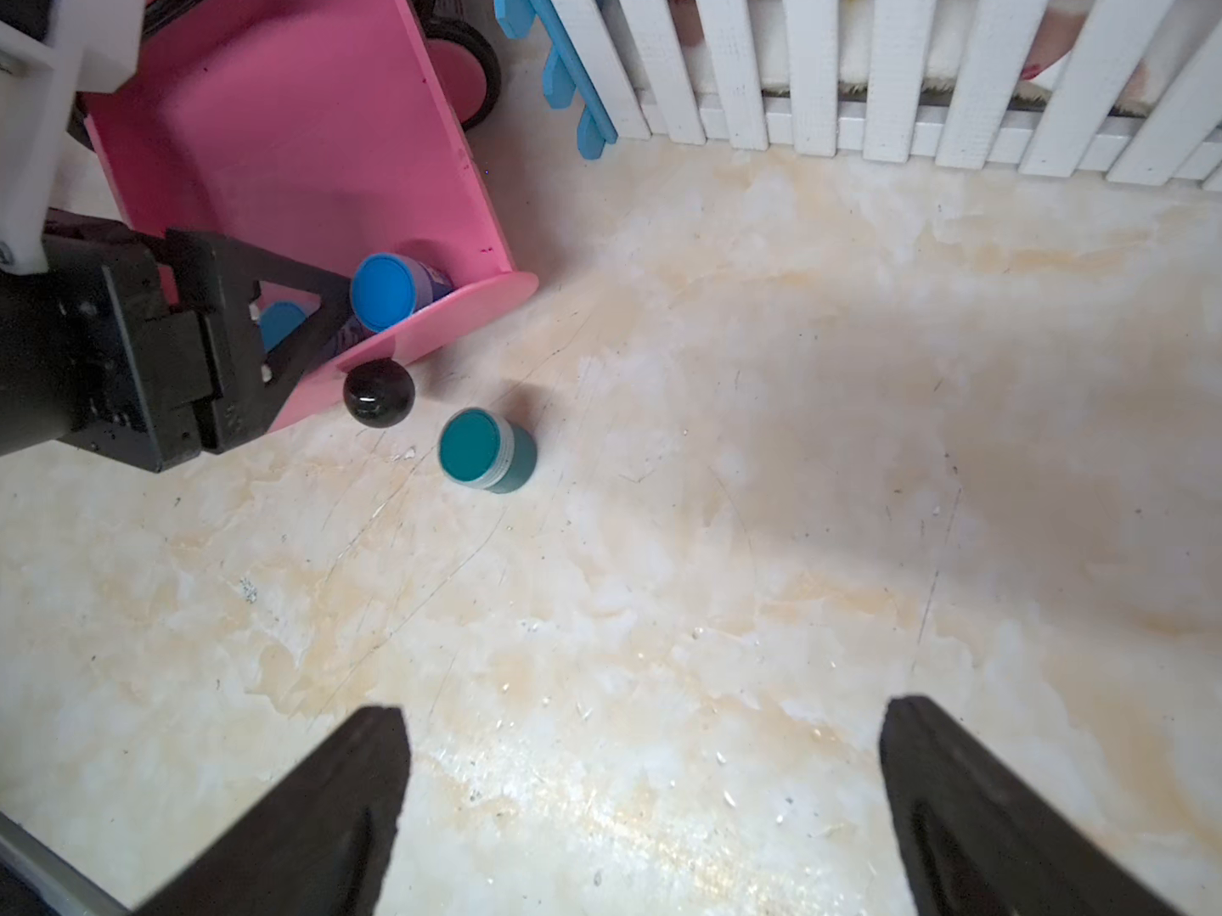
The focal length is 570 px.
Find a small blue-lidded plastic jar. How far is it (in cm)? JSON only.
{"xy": [487, 449], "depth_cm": 25.3}
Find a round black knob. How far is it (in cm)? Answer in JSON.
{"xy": [379, 390], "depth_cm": 26.0}
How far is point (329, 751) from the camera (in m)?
0.080
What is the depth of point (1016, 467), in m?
0.220
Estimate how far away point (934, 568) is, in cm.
22.0
